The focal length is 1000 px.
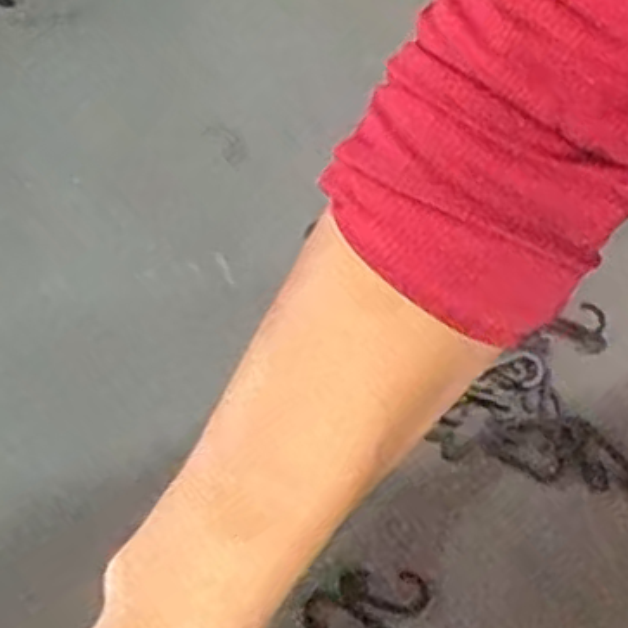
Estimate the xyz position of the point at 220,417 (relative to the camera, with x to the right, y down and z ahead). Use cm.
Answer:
(-2.8, 3.1, 31.4)

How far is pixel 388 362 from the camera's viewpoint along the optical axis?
28.6 cm

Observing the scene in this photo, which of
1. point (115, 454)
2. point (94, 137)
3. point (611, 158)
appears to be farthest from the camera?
point (94, 137)

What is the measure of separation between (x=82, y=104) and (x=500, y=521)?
14.00 inches

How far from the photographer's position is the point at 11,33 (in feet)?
2.11

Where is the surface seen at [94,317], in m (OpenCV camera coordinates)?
(-0.108, 0.001, 0.502)

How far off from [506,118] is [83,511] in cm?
26.8

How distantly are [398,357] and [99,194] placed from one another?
32.0 centimetres

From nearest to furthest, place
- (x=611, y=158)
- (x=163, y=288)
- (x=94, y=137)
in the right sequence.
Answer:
(x=611, y=158)
(x=163, y=288)
(x=94, y=137)

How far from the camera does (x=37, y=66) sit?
2.082 feet

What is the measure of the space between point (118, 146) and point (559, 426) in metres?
0.30

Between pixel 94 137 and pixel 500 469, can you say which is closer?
pixel 500 469

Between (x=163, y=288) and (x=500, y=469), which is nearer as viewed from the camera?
(x=500, y=469)

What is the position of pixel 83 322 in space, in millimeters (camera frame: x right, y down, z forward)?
(-112, 4, 500)

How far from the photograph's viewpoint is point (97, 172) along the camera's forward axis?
576 mm

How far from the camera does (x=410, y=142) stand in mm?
277

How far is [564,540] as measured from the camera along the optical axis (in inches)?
16.93

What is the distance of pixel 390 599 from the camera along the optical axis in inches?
16.23

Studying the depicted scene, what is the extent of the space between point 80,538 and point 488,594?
17.1cm

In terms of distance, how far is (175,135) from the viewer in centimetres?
59.2

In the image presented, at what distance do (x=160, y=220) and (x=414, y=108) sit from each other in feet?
0.94

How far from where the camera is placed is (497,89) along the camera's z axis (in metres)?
0.27

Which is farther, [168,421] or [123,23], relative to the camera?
[123,23]
